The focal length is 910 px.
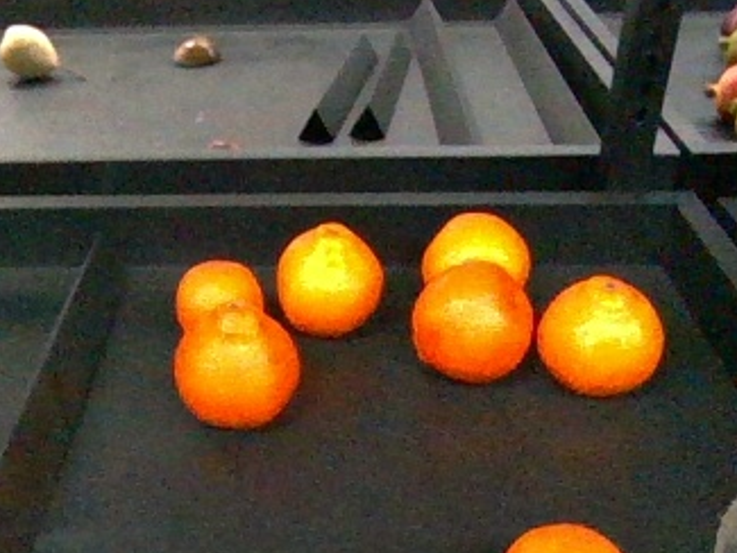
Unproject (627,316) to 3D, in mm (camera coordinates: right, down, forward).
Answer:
(201, 32, 733)

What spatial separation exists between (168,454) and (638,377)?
374 mm

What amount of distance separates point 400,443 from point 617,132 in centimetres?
40.1

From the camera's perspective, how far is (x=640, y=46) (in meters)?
0.874

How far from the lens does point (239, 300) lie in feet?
2.537

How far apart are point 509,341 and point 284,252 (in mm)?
266

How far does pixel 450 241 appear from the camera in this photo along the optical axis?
0.842 meters

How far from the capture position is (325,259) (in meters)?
0.789

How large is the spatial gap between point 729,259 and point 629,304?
0.132 m

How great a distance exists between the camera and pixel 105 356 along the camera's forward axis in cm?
78.5

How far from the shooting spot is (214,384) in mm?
677

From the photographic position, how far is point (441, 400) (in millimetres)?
746

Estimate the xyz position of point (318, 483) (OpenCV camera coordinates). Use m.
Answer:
(-0.037, 0.153, 0.661)

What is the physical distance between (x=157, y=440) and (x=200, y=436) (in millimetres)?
34

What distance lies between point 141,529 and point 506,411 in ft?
0.993

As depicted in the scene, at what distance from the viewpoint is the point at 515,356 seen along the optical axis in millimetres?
744

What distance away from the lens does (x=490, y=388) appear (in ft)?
2.497

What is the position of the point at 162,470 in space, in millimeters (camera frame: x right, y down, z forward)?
(-157, 148, 670)
